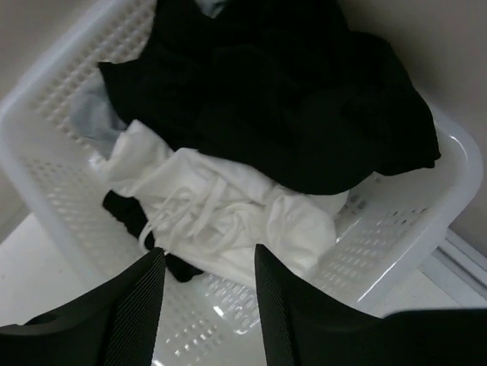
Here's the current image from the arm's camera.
- Tell me whether the jaws would still fall short of the basket located at (395, 219) once pushed 200 mm along their axis.
= Nope
- Is the tool tip left of the basket located at (395, 219)?
= Yep
